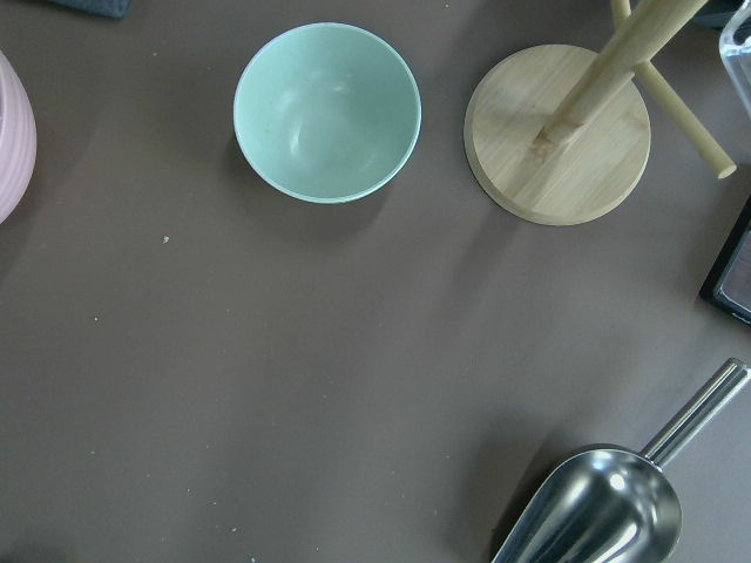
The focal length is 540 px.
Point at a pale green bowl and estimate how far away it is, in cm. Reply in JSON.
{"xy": [326, 112], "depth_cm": 43.9}
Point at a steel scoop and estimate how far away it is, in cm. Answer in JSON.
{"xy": [597, 510], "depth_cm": 39.9}
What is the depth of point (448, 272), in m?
0.43
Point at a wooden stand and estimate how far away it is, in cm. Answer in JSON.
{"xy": [556, 129], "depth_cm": 41.3}
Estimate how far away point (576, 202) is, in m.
0.43
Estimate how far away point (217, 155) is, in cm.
44.3
